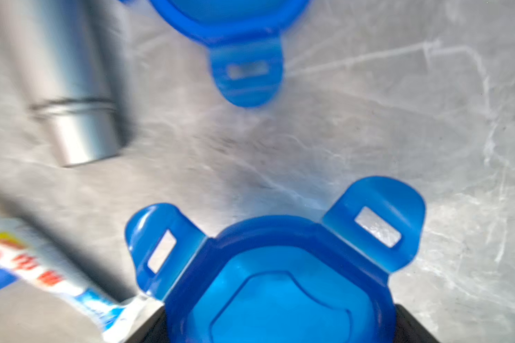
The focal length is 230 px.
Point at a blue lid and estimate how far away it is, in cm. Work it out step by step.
Location: (275, 293)
Endpoints: (142, 289), (387, 287)
Apparent span = √((387 - 142)² + (289 - 287)²) = 245 px
Physical span ≈ 8.6 cm
Distance = focal length × physical span / apparent span = 230 × 8.6 / 245 = 8.1 cm
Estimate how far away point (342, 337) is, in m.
0.085
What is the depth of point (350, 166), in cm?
13.3
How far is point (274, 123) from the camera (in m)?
0.127
